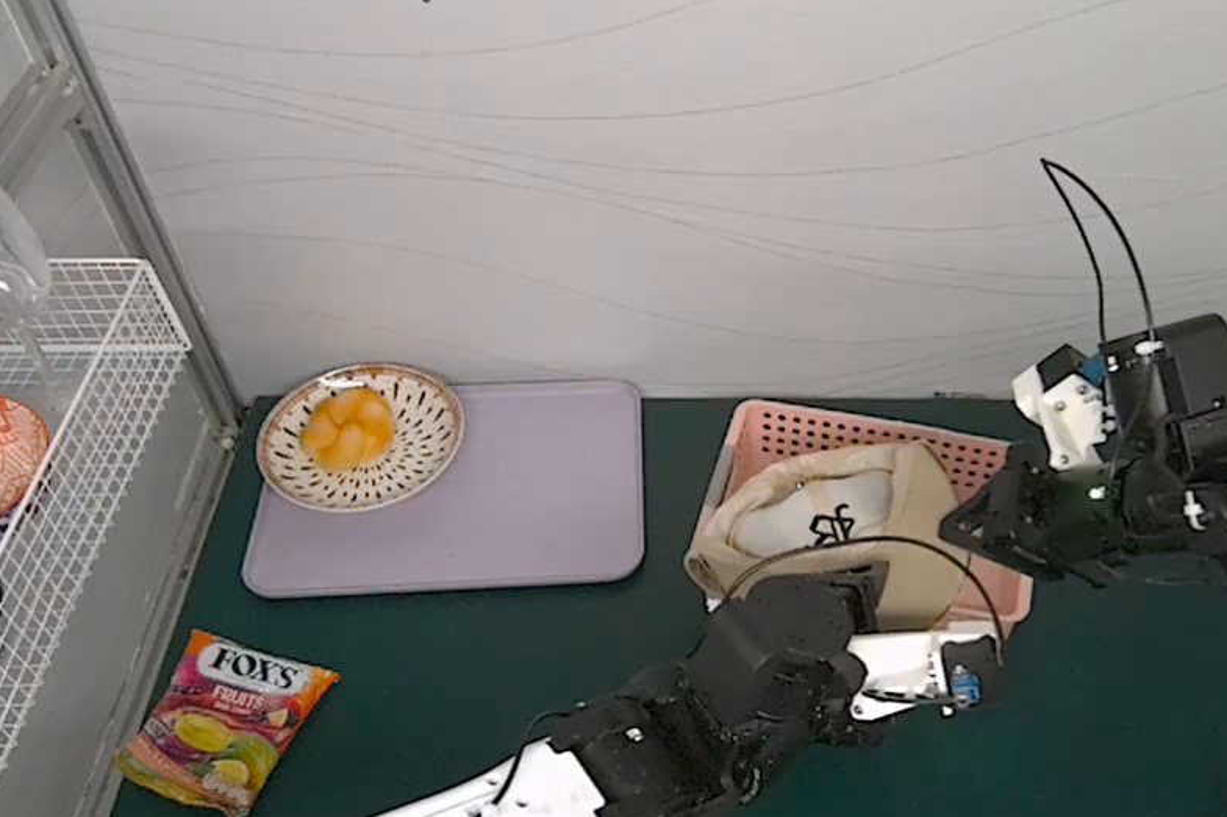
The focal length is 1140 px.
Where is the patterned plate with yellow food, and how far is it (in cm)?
(343, 438), 115.5 cm
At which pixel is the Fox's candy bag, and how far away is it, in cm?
(230, 705), 98.2 cm
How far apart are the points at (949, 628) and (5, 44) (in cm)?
85.4
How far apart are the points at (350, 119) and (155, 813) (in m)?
0.609
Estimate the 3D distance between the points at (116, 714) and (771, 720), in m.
0.748
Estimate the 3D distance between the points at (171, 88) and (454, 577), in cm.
49.1
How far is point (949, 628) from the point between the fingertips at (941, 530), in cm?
13.5
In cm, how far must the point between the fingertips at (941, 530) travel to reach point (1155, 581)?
15.7
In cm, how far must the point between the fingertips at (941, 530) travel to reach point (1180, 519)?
22.4
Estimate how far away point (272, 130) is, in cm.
101.0
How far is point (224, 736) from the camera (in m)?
0.948
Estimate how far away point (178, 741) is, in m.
0.936
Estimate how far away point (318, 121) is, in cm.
100.7
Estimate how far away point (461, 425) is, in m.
1.162
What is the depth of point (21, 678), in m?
0.628
